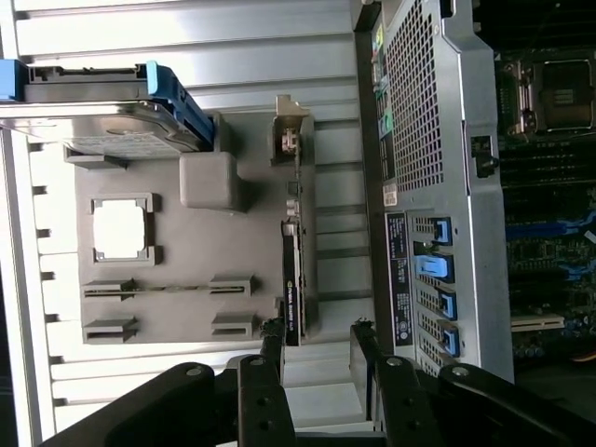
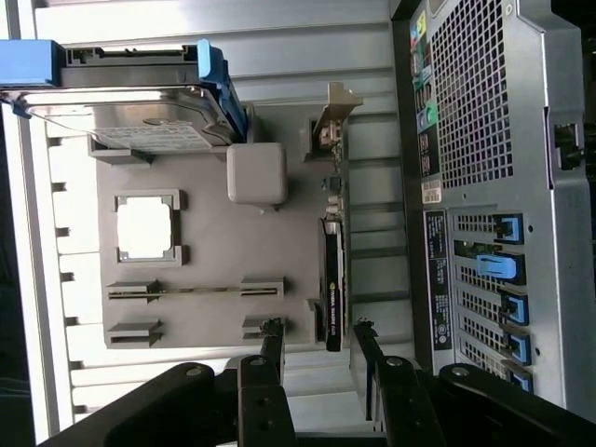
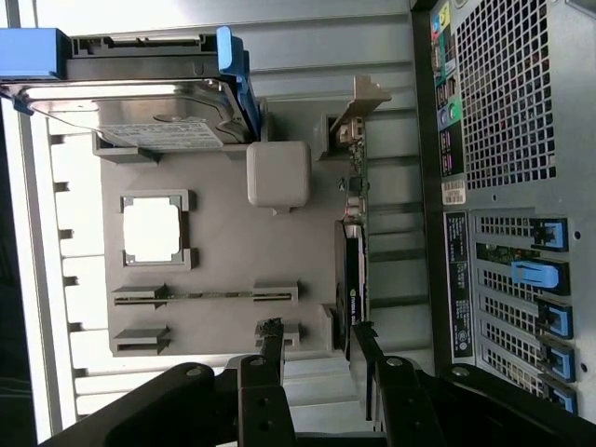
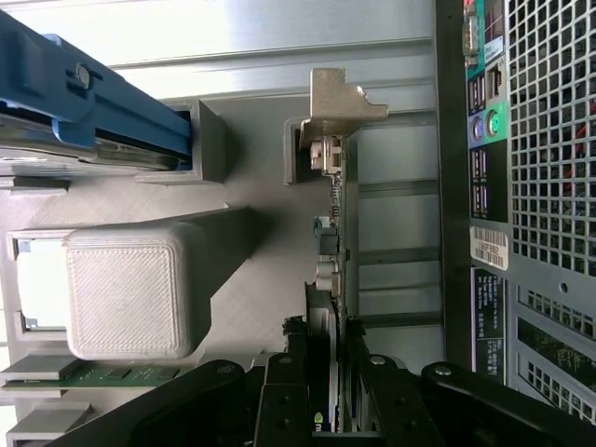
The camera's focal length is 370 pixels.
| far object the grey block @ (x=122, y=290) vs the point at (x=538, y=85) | The point at (x=538, y=85) |
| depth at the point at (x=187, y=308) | 3.1 in |
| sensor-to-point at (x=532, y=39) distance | 5.3 in |
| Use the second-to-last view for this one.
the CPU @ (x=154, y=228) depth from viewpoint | 11.3 in |
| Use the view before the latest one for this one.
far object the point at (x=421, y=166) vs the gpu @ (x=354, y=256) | The point at (x=421, y=166) |
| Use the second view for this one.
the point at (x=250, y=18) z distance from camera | 12.6 in |
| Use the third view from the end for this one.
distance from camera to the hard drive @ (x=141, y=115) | 7.7 in |
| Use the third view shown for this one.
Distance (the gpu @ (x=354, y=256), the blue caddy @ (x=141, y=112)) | 5.7 in |
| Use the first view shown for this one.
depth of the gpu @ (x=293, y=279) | 10.3 in |
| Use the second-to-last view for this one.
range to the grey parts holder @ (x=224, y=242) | 12.0 in |
